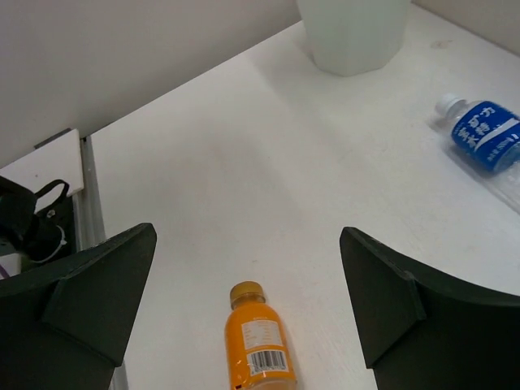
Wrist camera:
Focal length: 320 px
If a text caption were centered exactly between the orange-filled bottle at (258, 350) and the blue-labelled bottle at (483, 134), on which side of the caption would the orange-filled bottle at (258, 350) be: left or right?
Left.

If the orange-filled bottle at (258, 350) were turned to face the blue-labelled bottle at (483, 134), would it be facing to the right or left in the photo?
Right.

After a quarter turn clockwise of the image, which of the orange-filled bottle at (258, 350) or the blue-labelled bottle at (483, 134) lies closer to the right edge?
The blue-labelled bottle.

